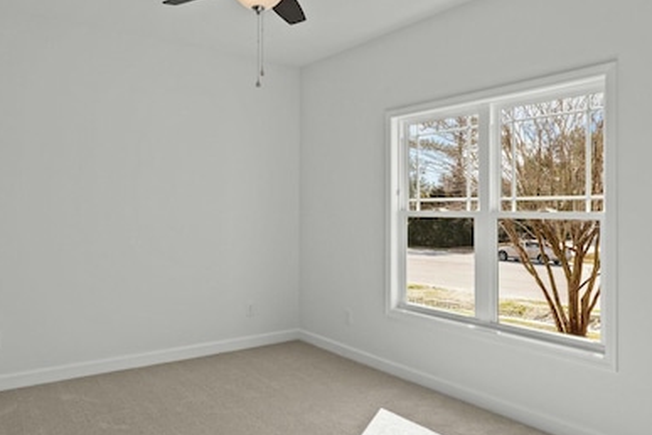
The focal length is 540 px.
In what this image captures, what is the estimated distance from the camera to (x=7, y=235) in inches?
146

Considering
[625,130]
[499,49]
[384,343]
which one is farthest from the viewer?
[384,343]

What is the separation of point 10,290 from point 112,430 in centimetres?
141

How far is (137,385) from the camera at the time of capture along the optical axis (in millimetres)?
3866

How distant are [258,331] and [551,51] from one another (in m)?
3.35

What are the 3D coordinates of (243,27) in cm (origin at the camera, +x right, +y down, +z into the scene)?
(-65, -147, 411)

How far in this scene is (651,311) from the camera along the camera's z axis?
285cm

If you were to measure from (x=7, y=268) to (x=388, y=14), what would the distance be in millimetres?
3275

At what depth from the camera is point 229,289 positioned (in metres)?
4.85

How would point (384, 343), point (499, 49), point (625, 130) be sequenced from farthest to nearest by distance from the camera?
point (384, 343) > point (499, 49) > point (625, 130)

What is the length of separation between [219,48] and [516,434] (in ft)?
12.0

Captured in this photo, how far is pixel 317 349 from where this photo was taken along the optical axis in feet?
16.3

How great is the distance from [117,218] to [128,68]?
1211mm

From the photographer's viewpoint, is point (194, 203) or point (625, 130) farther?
point (194, 203)

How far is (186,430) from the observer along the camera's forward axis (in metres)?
3.12

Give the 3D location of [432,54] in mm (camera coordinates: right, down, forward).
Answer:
(754, -1175, 3940)

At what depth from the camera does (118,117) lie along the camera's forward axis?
4179 millimetres

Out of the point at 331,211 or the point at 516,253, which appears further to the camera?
the point at 331,211

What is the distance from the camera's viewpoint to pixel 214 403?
3.56 metres

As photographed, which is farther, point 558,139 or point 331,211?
point 331,211

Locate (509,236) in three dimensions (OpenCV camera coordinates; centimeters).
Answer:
(121, 13, 370)

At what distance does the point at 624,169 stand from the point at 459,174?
1.22 metres

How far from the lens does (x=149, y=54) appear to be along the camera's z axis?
4320mm
